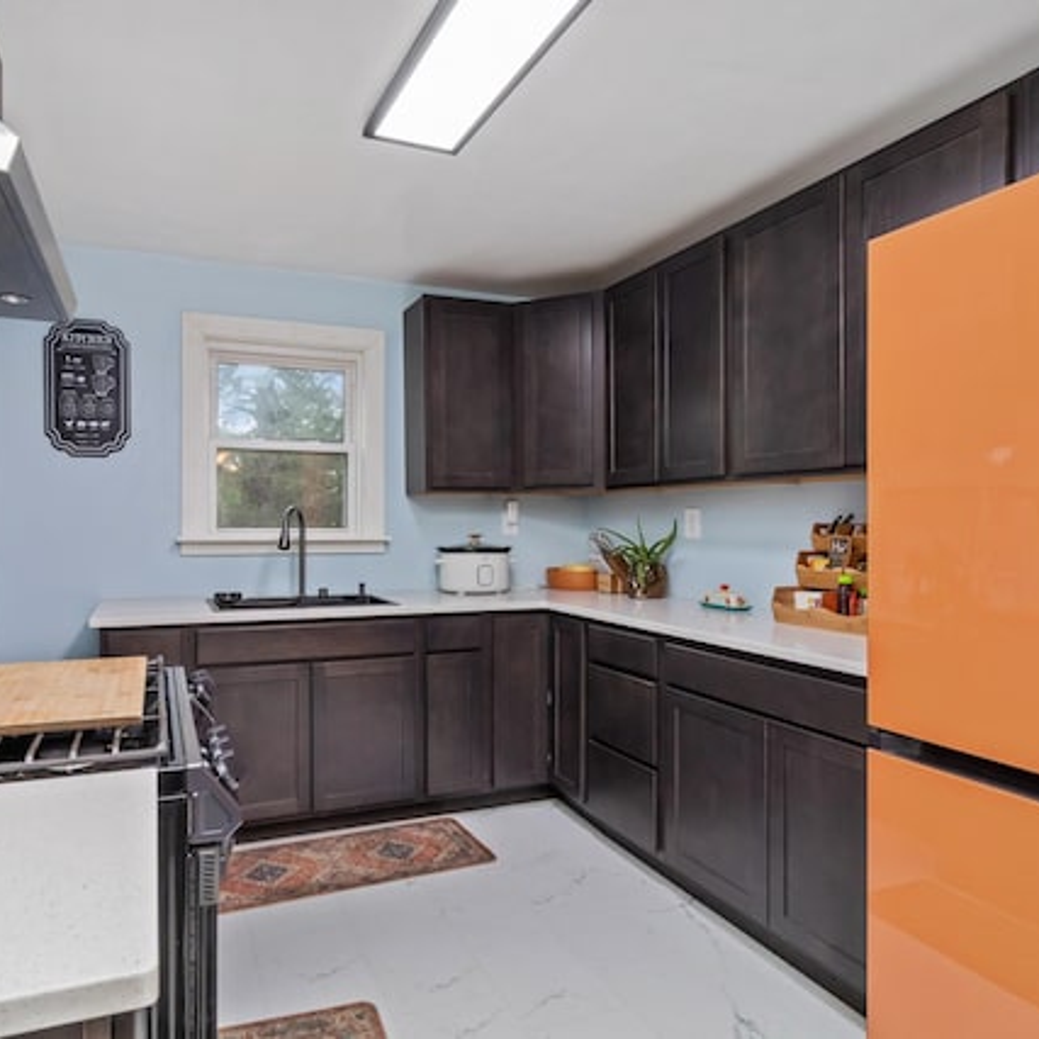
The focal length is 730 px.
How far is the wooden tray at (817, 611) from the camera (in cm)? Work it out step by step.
Edges: (771, 602), (866, 620)
Physical span ≈ 30.8 cm
Apparent span = √((866 - 771)² + (620 - 602)²) = 97 px
Distance from the camera = focal length × physical span / apparent span = 730 × 30.8 / 97 = 231.8 cm
